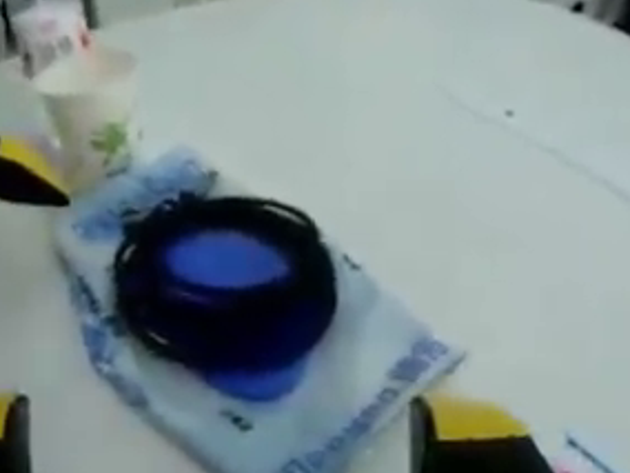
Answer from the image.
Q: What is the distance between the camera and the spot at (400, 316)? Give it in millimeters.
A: 219
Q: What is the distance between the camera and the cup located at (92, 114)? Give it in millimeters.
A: 247
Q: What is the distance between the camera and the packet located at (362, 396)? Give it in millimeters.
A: 189
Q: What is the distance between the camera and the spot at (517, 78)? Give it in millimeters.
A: 475
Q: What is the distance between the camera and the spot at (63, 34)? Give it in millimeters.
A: 281
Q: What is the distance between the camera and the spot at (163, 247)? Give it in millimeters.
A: 236
